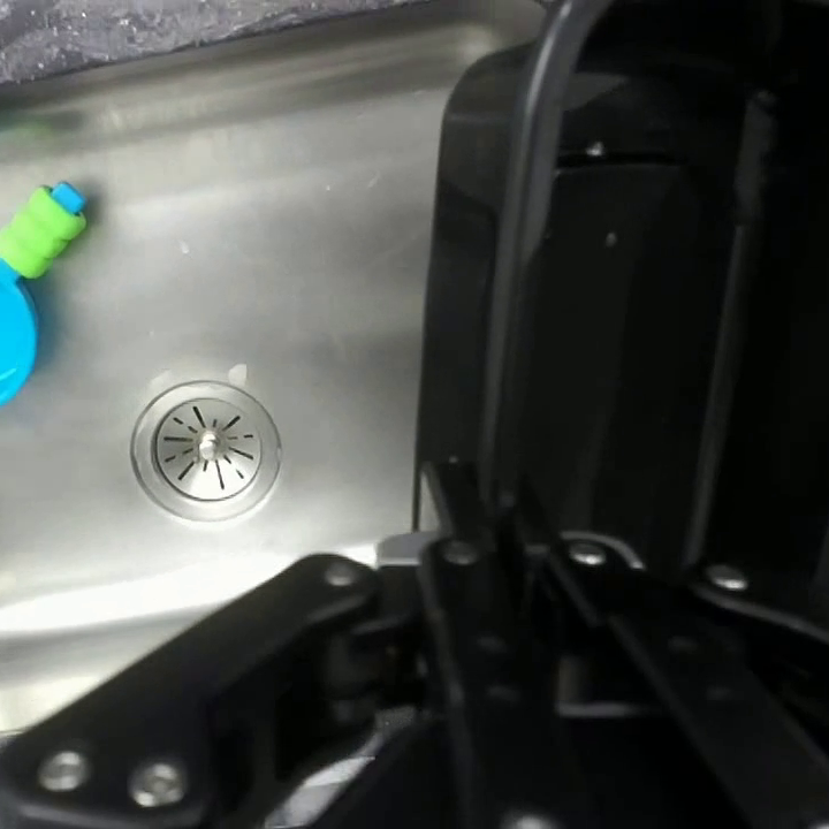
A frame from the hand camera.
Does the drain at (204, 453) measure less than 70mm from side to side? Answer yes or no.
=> no
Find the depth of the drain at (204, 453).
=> 661mm
